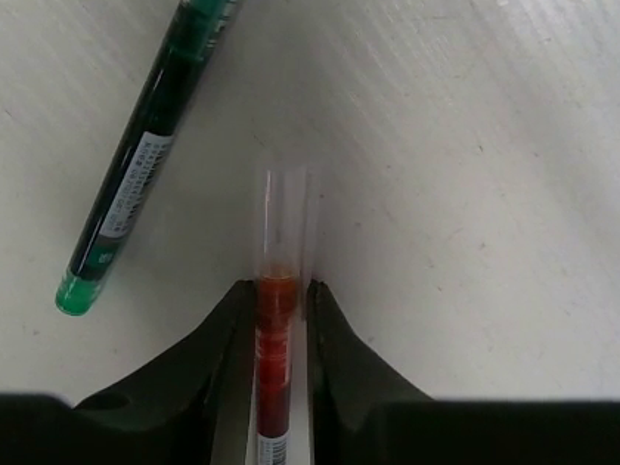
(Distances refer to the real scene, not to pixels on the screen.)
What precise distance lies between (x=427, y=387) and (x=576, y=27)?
0.099 metres

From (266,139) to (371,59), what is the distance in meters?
0.029

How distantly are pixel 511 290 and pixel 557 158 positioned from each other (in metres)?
0.036

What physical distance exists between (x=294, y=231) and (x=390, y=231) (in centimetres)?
2.3

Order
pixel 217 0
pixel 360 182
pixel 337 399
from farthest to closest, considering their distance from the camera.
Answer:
pixel 360 182
pixel 217 0
pixel 337 399

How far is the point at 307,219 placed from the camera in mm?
138

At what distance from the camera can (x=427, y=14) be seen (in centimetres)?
11.3

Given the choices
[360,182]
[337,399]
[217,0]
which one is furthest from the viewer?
[360,182]

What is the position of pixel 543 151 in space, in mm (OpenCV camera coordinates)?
(51, -18, 125)

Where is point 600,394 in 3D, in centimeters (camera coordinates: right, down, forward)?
(8.0, 4.5, 15.9)

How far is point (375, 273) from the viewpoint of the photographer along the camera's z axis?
5.68 inches

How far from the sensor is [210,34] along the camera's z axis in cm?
11.3

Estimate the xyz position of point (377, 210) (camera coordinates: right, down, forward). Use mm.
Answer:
(16, -5, 135)

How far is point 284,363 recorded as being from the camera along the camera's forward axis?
0.507 feet

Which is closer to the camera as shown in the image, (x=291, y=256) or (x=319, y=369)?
(x=319, y=369)

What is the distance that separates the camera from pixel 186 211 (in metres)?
0.139

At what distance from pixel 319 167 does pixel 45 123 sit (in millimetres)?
63

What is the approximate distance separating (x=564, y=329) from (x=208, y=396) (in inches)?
4.14

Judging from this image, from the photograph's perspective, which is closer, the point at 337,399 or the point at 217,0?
the point at 337,399

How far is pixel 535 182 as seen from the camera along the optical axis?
0.129 m

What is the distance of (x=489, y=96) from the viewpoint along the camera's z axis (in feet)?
0.394

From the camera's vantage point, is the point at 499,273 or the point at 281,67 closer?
the point at 281,67

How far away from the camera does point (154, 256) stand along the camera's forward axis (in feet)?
0.481
